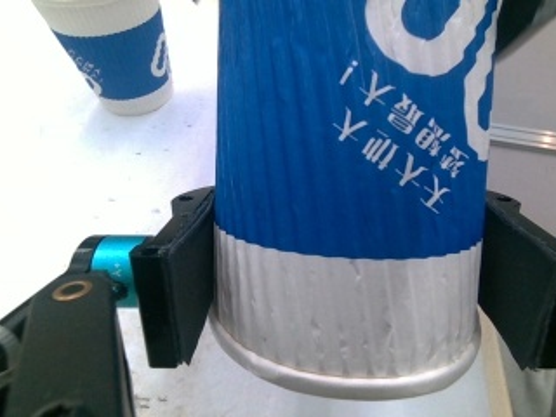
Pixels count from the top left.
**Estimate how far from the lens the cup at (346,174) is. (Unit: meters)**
I'd estimate 0.071 meters.

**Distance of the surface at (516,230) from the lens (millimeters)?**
It's about 79 millimeters away.

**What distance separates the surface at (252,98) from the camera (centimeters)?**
The camera is 7.5 centimeters from the surface at (252,98).

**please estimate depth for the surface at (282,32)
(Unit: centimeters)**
Approximately 6.9 centimeters.

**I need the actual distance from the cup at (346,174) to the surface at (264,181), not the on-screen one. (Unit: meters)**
The distance is about 0.016 meters.

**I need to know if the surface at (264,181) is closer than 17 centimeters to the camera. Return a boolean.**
true

